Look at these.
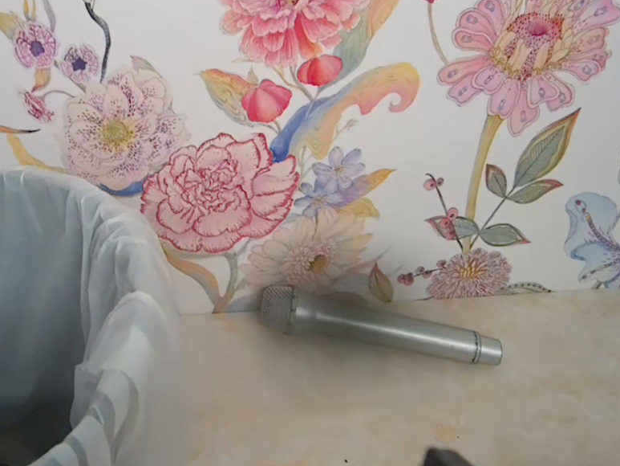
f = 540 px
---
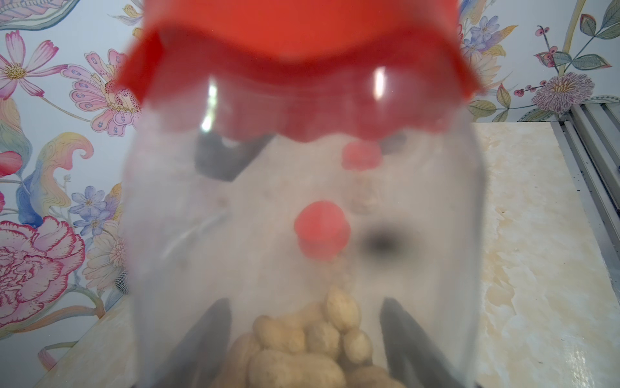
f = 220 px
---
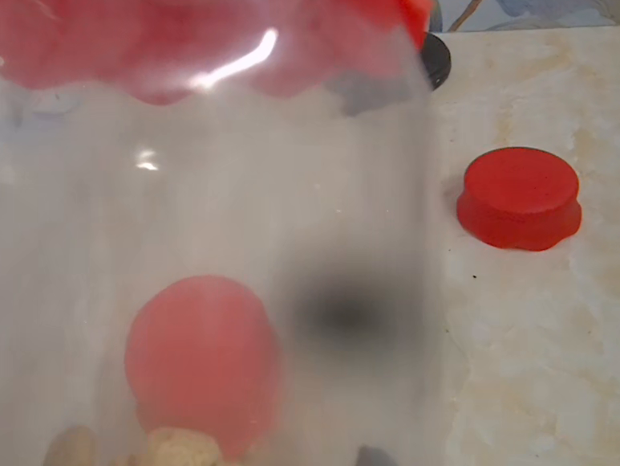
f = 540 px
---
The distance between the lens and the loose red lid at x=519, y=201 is 0.41 meters.
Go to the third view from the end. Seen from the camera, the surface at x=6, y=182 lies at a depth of 0.31 meters.
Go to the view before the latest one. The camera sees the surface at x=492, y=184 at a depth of 0.40 meters.
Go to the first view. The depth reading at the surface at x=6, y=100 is 0.42 meters.
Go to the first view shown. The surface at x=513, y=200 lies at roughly 0.63 meters from the camera.
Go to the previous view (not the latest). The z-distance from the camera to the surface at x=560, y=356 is 0.23 meters.
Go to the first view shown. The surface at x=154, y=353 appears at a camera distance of 0.24 meters.
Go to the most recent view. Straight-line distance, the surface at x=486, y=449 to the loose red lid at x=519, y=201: 0.15 meters.
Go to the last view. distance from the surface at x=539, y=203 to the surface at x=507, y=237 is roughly 0.03 meters
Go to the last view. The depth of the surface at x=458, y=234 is 0.43 meters.
